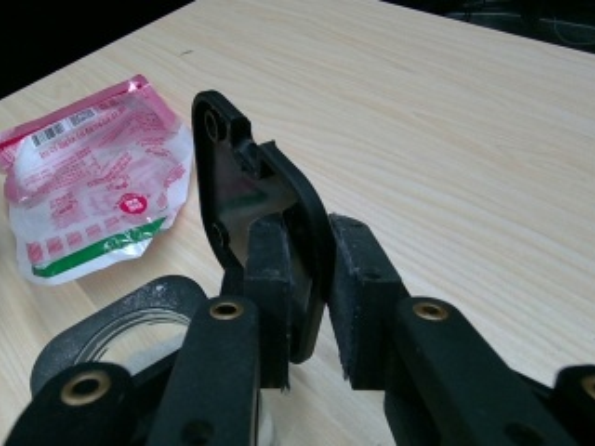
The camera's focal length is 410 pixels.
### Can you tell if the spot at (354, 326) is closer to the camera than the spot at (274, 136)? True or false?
true

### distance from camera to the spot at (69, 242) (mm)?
254 mm

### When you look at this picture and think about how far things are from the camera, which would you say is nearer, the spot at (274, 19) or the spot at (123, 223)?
the spot at (123, 223)

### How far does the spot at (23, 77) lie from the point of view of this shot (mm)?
571 mm

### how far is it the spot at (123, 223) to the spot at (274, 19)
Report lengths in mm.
354 mm

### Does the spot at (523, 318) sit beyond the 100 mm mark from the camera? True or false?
true

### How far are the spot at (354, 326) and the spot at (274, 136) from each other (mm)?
291 mm

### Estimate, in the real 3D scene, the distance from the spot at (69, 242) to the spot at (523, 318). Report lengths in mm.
279 mm

